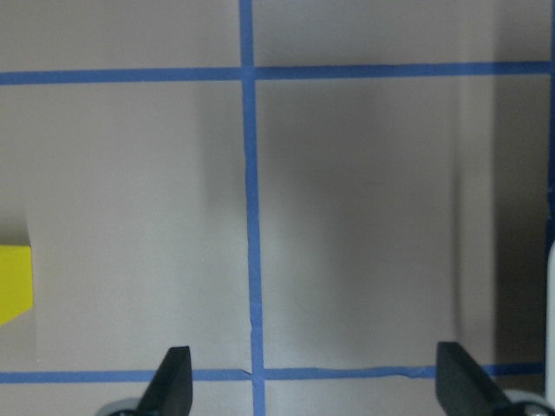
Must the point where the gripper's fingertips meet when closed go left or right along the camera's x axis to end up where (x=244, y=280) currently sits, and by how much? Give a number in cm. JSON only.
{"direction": "left", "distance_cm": 4.2}

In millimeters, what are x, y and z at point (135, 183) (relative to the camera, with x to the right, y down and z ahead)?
(-116, -21, 323)

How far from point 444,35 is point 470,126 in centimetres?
7.3

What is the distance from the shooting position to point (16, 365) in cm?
33.7

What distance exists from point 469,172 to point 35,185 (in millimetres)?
349

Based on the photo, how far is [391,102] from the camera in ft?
1.043

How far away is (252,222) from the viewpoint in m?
0.326

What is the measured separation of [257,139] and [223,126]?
29 millimetres

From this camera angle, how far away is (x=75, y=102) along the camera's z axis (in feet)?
1.038

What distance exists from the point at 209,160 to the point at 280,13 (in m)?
0.127

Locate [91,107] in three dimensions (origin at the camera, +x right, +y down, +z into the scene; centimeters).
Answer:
(-14.8, -8.1, 31.7)

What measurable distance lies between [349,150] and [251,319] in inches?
6.30

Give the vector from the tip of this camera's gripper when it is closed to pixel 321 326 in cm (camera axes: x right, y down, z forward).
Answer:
(2.2, 4.0, 17.4)

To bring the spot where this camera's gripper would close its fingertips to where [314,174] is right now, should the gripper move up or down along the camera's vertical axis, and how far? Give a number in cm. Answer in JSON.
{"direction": "up", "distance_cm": 8.6}

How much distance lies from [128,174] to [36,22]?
136mm

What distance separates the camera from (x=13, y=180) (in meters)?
0.322

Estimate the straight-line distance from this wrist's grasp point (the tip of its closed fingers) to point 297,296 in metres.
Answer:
0.172

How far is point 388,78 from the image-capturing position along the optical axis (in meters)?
0.316

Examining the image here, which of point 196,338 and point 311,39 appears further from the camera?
point 196,338

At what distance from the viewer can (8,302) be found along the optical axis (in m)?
0.300

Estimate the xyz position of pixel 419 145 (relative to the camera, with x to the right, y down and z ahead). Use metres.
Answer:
(0.111, -0.051, 0.321)

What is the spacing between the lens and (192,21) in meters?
0.311

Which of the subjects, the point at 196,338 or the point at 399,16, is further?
the point at 196,338

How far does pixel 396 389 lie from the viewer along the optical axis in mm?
339
